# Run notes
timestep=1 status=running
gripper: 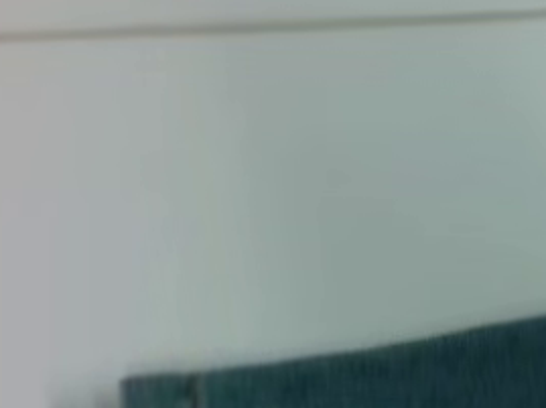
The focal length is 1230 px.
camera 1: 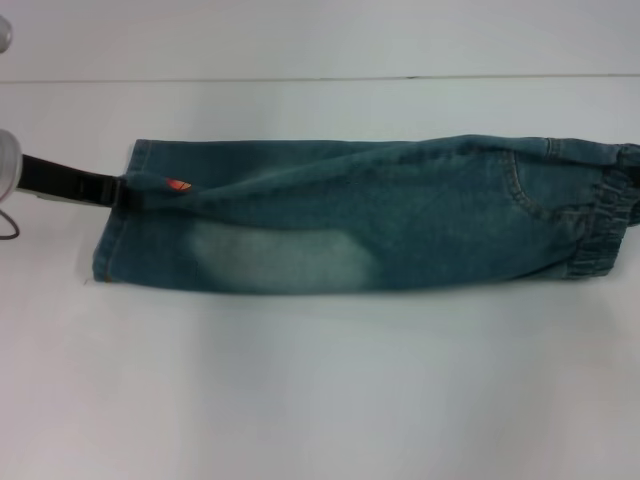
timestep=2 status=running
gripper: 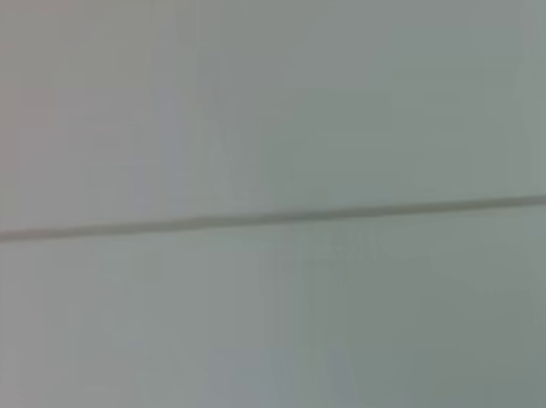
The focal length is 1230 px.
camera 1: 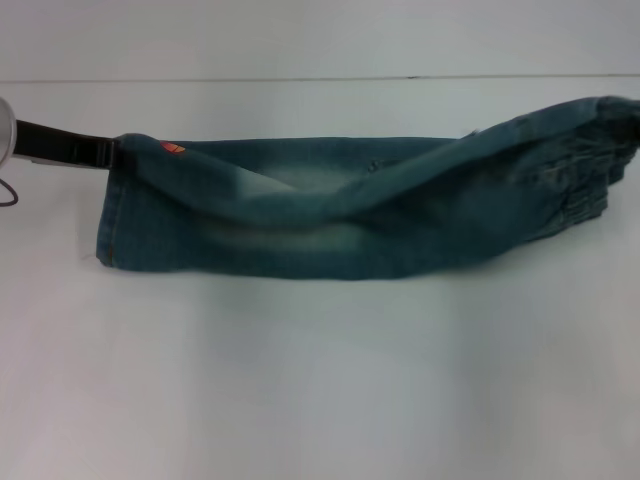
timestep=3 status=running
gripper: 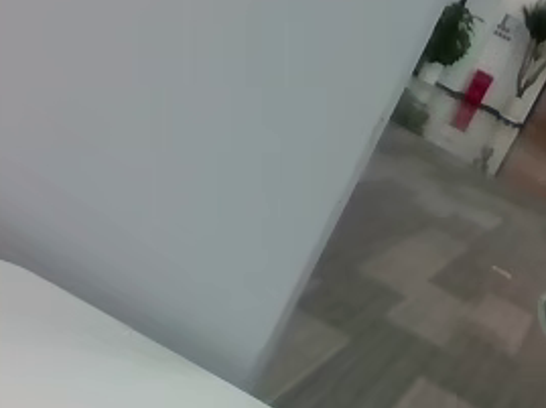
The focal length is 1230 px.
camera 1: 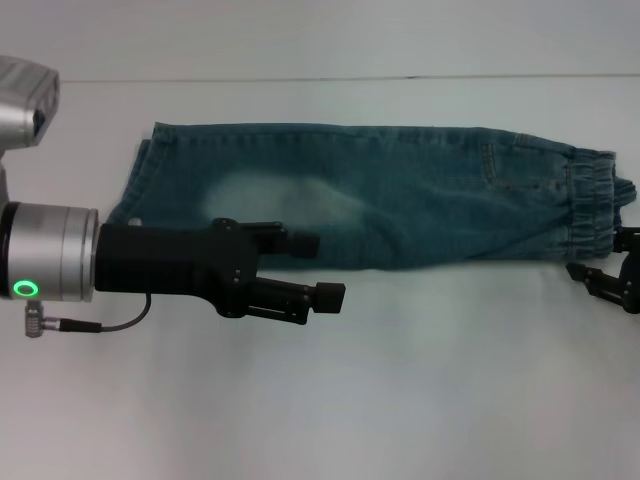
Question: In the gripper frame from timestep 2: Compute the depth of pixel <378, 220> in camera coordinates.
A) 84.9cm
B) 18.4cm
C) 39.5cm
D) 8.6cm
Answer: C) 39.5cm

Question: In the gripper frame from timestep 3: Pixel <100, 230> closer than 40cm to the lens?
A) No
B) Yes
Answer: A) No

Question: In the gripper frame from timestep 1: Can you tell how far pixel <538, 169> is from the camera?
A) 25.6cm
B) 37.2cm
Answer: B) 37.2cm

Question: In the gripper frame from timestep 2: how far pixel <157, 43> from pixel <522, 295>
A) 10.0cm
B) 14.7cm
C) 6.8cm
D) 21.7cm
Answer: B) 14.7cm

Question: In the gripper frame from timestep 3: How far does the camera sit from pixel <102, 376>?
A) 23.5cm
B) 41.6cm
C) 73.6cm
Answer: C) 73.6cm

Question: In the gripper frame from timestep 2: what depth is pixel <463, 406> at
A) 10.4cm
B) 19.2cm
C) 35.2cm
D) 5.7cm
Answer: C) 35.2cm

